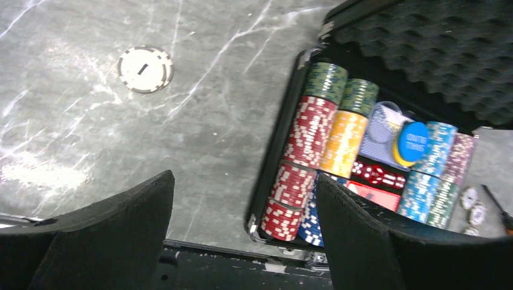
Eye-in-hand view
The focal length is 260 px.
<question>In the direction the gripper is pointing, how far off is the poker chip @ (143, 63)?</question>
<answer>The poker chip @ (143, 63) is 12.2 centimetres ahead.</answer>
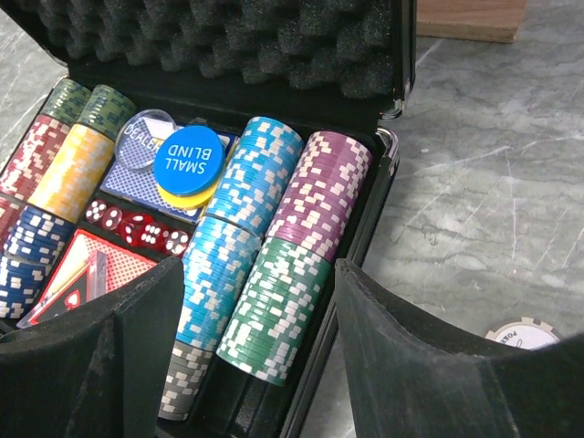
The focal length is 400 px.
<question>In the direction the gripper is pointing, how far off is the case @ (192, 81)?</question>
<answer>The case @ (192, 81) is 17.1 centimetres ahead.</answer>
